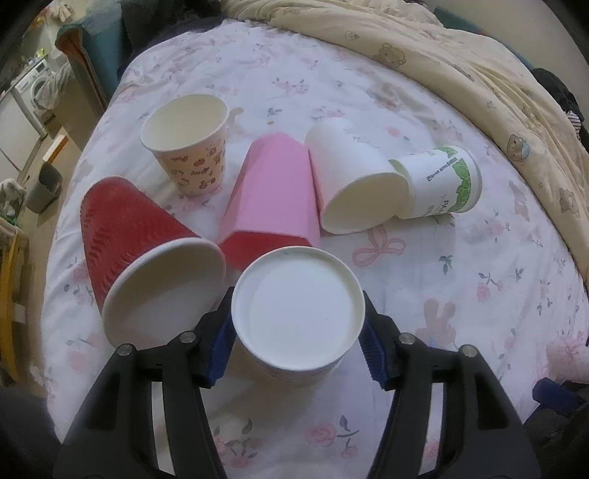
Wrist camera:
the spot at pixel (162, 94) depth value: 0.245 meters.
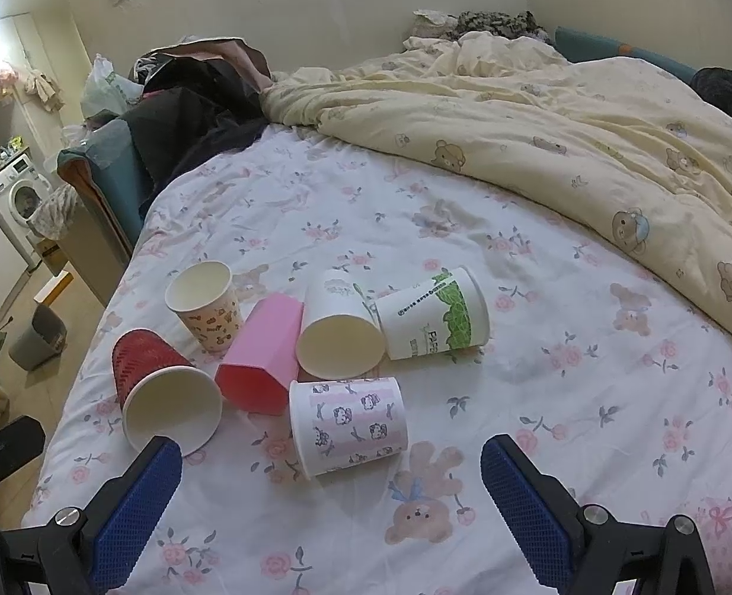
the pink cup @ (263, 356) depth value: 0.260 meters.
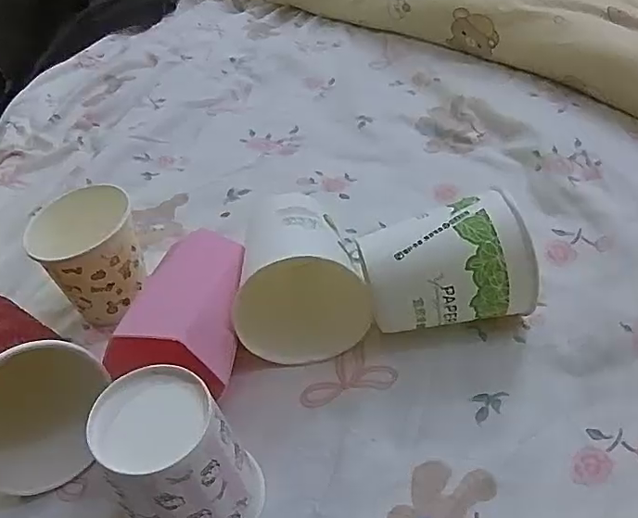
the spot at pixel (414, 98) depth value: 0.493 meters.
